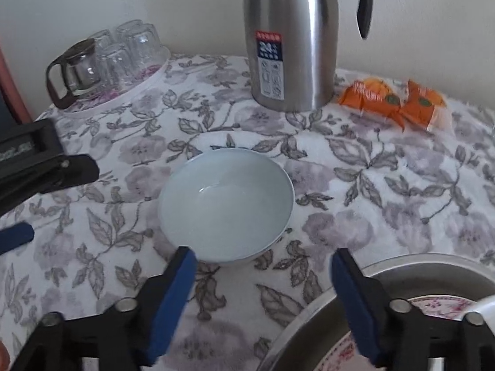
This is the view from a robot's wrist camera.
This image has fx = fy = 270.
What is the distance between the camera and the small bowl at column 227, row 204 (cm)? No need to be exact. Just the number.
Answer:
25
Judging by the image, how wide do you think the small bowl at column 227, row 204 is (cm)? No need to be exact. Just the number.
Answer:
11
